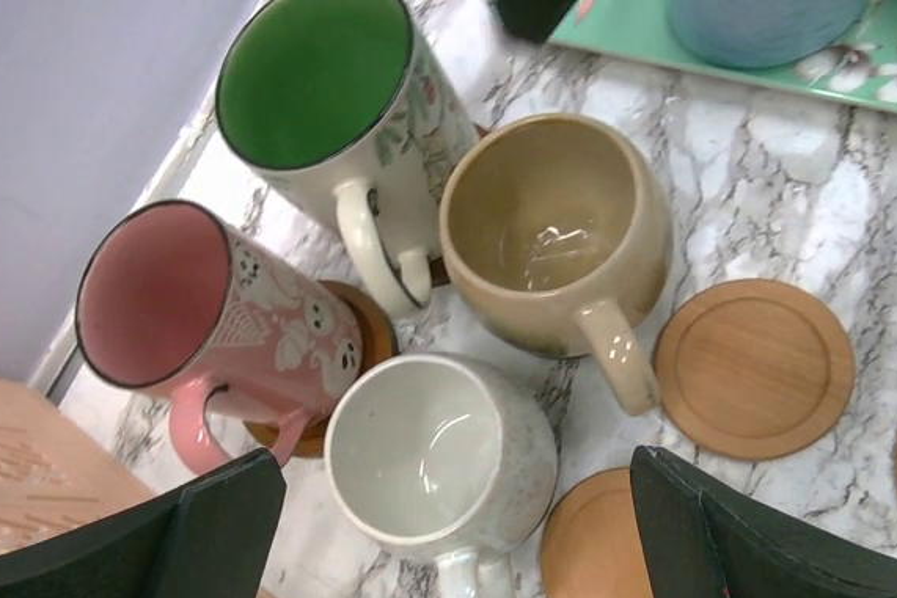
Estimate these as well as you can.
[request] find the forward offset of the blue mug at [732, 32] from the fingertips along the tool axis
Report lengths in m. Roughly is fine.
[reply] Still 0.25 meters.
[request] Going 0.2 meters along the direction the fingers point: short of the cream mug at [439, 454] still? (Y/N)
[reply] N
[request] Which way to the blue mug at [732, 32] from the tool tip, left or right?
[reply] I'm going with right.
